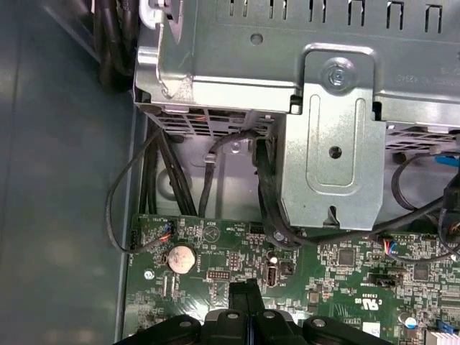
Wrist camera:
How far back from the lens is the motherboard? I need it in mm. Somewhere near 213 mm.
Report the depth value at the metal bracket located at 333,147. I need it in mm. Approximately 134 mm.
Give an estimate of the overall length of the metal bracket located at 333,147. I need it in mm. Looks like 82 mm.
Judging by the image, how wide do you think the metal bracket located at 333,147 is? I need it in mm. Somewhere near 48 mm.
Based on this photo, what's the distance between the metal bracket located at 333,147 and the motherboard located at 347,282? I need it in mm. My estimate is 128 mm.
